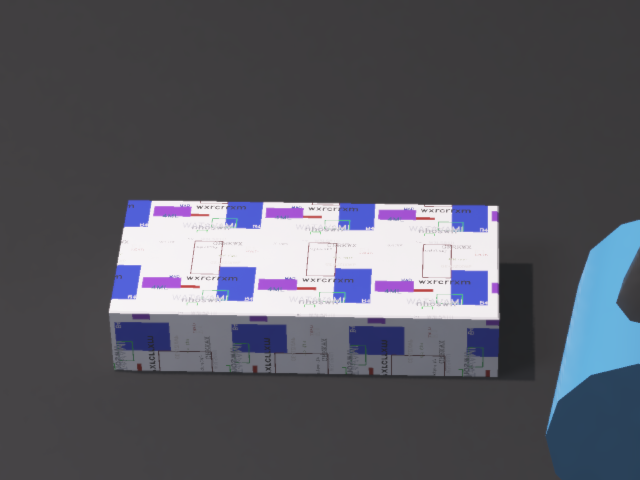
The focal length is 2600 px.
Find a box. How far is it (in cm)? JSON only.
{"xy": [307, 288], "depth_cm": 120.3}
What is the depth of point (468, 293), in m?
1.198
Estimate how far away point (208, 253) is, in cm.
122.5
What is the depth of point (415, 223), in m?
1.240
